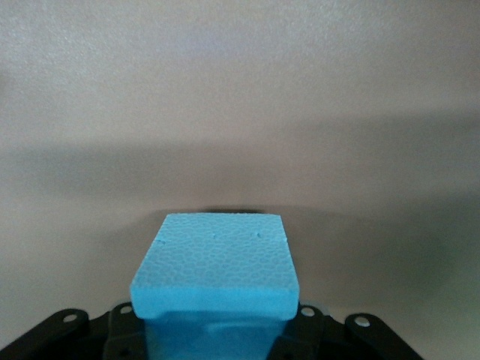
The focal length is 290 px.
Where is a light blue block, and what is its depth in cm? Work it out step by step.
Position in the image: (217, 266)
Opposite edges: (139, 269), (292, 265)
Span in pixels = sqrt((292 - 139)^2 + (269 - 265)^2) = 153 px
Real span: about 5.8 cm
Depth = focal length * real span / span in pixels = 290 * 5.8 / 153 = 11.0 cm
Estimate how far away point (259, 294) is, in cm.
10.0
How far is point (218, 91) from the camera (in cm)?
15.3
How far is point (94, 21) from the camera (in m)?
0.143
